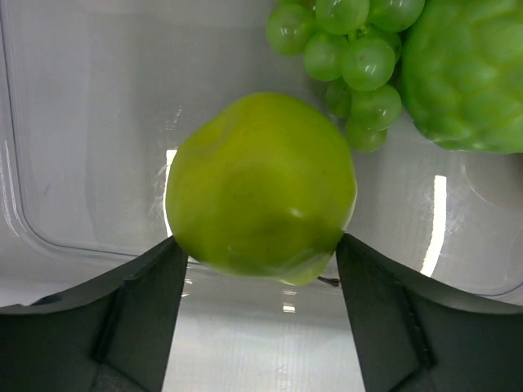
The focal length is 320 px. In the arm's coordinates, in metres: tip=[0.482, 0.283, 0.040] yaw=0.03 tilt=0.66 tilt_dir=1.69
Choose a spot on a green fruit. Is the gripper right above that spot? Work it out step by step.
Green fruit: pixel (260, 198)
Where the gripper would land: (261, 241)
Gap right in the image ≈ 0.004 m
Gap up in the image ≈ 0.029 m
Image right, in the arm's axes = (cos(yaw), sin(yaw)) = (cos(0.03), sin(0.03)) = (1.000, 0.030)
Image up, in the arm's axes = (-sin(yaw), cos(yaw)) = (-0.030, 1.000)
Move = gap right × image right + gap up × image up = 0.004 × (1.000, 0.030) + 0.029 × (-0.030, 1.000) = (0.003, 0.029) m
New position = tip + move = (0.482, 0.283) + (0.003, 0.029) = (0.485, 0.312) m
Length of the move = √(0.003² + 0.029²) = 0.029 m
Lined up (within 0.02 m)? 0.029 ≥ 0.02, so no
